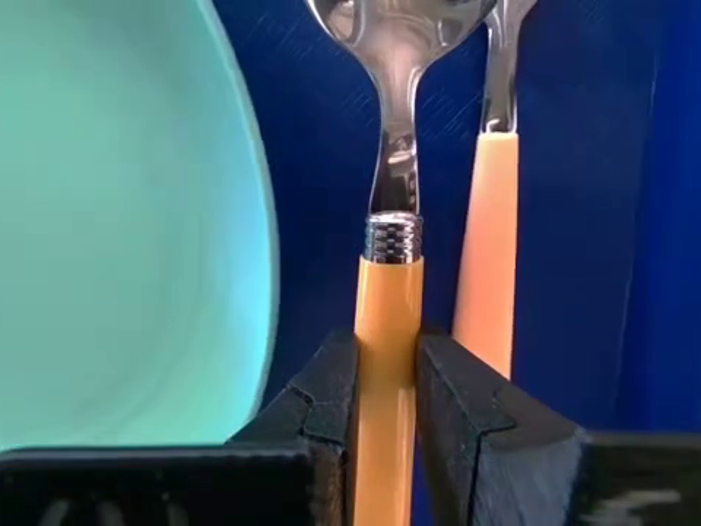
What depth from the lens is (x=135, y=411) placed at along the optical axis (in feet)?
0.544

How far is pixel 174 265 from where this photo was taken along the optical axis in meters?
0.152

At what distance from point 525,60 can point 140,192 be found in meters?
0.119

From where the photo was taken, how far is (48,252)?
0.506 ft

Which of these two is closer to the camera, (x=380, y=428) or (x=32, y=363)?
(x=380, y=428)

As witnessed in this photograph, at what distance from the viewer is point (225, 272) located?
0.144m

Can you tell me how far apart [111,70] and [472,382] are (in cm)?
12.9

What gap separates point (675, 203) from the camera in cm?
13.6

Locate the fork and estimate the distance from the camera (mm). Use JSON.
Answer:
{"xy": [487, 250], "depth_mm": 141}

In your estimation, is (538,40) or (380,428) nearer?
(380,428)

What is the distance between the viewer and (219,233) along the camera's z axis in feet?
0.466

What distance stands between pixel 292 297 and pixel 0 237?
10.0 centimetres

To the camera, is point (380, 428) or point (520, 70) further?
point (520, 70)

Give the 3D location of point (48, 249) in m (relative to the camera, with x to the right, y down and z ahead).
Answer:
(-0.101, -0.005, 0.154)

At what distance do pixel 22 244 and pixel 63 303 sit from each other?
0.92 inches

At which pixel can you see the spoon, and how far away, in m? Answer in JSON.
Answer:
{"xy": [390, 174], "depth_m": 0.097}

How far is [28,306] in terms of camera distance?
0.161 m

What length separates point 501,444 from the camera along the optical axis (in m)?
0.059

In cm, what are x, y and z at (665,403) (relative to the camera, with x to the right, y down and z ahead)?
(9.7, 4.4, 14.8)
